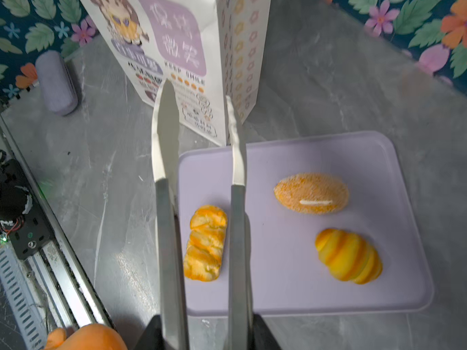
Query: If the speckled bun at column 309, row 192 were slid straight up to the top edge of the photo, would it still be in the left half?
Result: No
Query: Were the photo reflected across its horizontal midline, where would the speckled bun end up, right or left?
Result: Right
